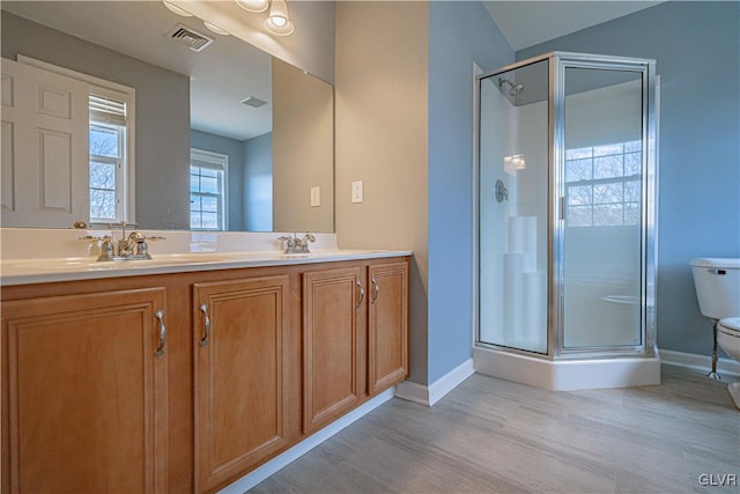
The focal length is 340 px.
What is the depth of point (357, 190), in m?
2.129
